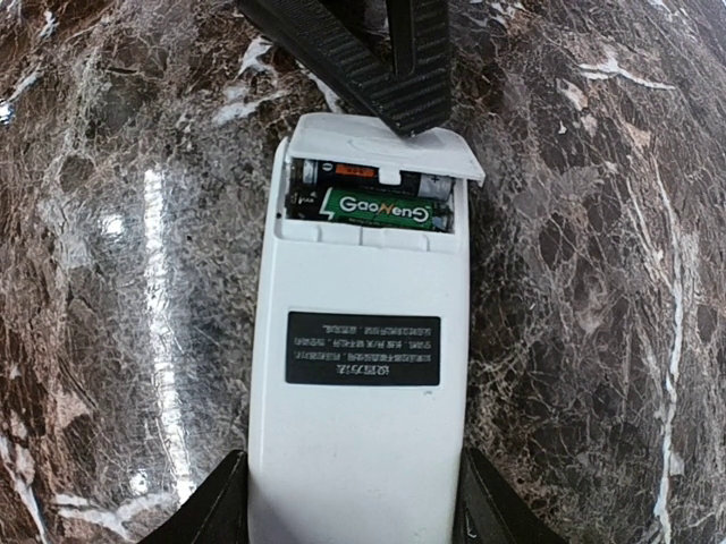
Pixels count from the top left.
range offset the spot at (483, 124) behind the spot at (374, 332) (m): 0.036
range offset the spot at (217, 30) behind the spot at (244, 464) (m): 0.047
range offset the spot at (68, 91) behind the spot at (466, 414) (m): 0.021
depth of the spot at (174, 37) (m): 0.133
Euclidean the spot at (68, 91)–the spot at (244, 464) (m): 0.166
